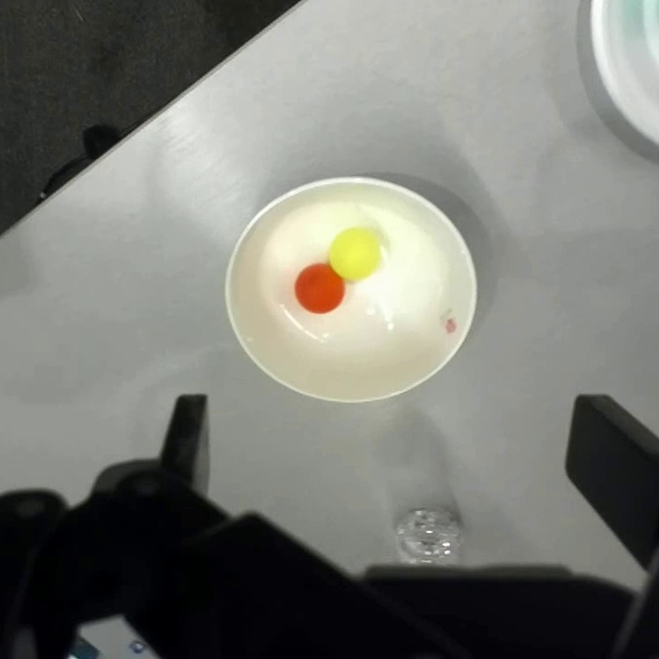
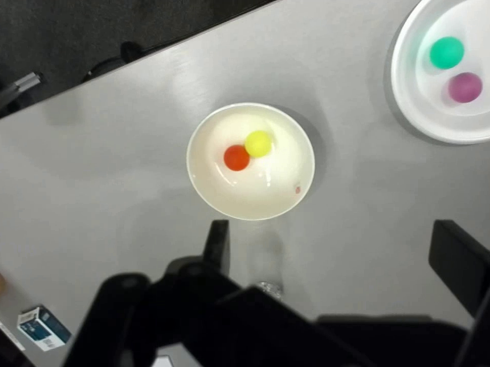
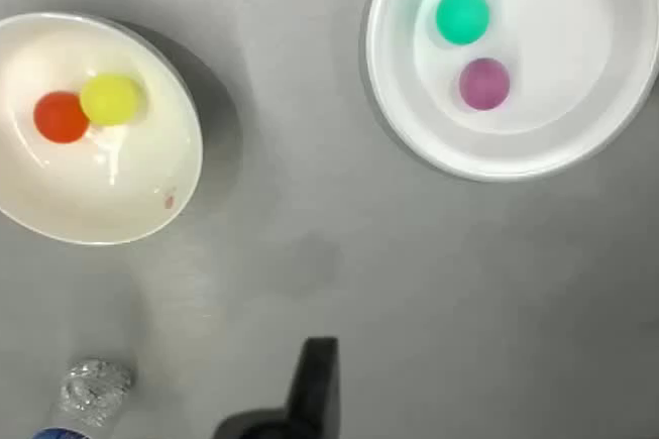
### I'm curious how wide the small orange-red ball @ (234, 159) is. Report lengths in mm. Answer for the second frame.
36

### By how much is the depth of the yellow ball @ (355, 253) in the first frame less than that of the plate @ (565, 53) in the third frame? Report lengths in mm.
88

